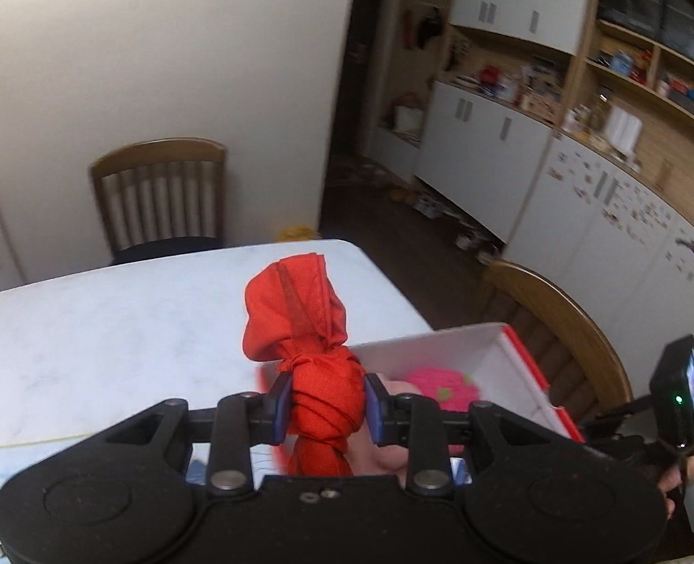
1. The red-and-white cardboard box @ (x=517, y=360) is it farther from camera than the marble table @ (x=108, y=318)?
Nope
